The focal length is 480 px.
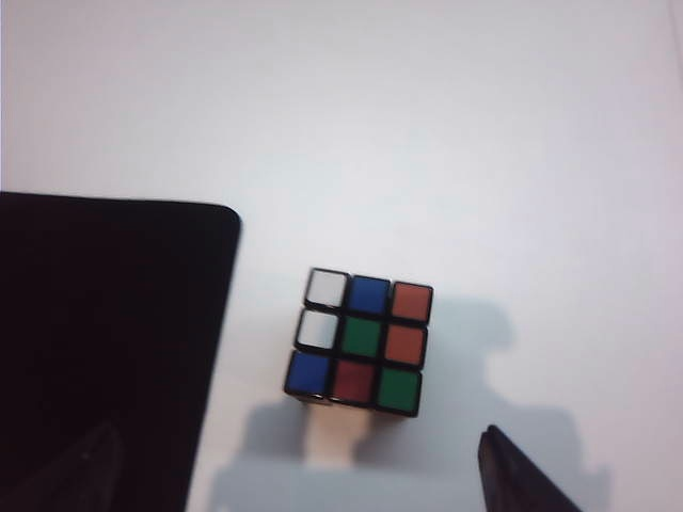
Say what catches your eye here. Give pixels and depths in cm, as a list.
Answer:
- cube (361, 342): 20.7 cm

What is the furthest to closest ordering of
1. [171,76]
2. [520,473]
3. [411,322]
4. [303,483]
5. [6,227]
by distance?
[171,76] → [6,227] → [303,483] → [411,322] → [520,473]

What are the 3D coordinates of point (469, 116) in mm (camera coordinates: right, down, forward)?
(79, -89, 315)

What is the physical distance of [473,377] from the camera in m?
0.256

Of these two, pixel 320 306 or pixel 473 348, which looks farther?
pixel 473 348

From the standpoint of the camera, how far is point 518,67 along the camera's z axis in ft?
1.074

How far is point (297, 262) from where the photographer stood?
0.931 ft

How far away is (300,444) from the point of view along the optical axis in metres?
0.248

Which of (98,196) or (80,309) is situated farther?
(98,196)

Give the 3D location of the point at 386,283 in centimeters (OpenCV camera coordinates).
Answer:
(1.8, 1.3, 21.7)

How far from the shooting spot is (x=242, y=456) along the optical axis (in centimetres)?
24.7

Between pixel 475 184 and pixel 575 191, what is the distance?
0.193 ft

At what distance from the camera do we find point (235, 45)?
0.347m

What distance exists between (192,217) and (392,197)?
122 mm

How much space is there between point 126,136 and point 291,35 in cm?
13.4

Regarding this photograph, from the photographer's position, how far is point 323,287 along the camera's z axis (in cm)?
21.7

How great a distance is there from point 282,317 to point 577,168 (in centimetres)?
19.9

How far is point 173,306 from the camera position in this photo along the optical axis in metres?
0.274
